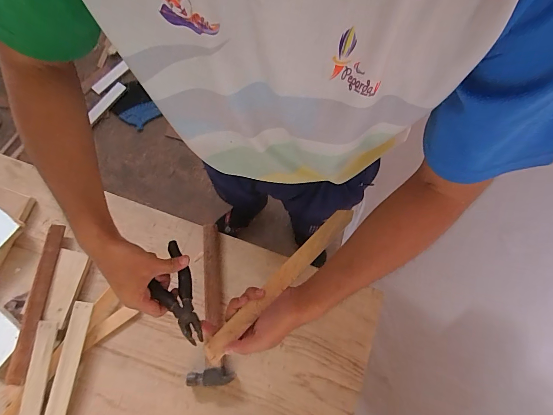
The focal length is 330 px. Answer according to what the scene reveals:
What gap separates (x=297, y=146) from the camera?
1.287 ft

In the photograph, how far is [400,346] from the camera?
3.627 feet

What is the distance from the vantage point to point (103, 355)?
2.074ft

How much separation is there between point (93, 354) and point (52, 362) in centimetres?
6.7

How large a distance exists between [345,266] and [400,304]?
84.7cm

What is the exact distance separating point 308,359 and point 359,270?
0.318 metres

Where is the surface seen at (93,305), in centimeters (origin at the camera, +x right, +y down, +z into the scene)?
(-35.9, 19.1, 63.7)

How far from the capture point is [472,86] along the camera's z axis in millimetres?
248

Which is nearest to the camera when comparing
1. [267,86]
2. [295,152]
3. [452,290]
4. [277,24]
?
[277,24]

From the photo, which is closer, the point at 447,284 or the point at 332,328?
the point at 332,328

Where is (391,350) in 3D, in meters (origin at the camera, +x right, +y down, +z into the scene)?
(0.394, 0.490, 1.111)

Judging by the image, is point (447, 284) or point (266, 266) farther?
point (447, 284)

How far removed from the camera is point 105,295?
64.9 cm

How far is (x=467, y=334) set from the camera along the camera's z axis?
3.307ft

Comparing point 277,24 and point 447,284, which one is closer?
point 277,24

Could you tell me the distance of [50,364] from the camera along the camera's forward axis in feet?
1.975

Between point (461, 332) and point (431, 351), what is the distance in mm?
112

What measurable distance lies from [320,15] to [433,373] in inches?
44.66

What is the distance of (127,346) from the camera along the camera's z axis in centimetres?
64.3

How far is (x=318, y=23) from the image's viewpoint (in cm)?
23.0

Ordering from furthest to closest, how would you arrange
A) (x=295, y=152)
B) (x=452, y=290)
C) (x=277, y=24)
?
(x=452, y=290) > (x=295, y=152) > (x=277, y=24)

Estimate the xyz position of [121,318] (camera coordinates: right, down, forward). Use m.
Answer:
(-0.310, 0.222, 0.649)

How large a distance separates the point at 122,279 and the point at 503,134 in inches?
17.66
